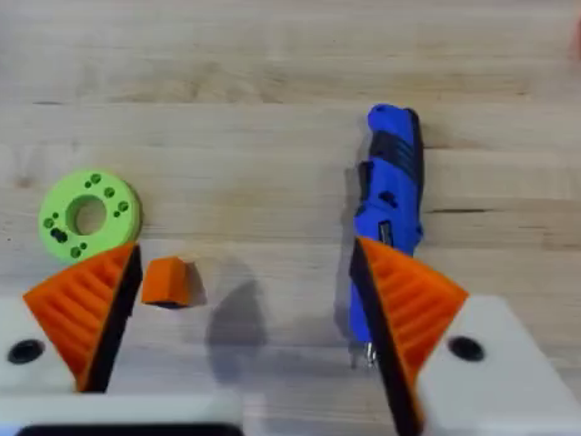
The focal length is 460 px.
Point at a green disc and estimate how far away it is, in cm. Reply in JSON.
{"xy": [87, 187], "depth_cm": 42.0}
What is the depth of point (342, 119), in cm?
43.5
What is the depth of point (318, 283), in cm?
40.2
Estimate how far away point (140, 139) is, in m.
0.447
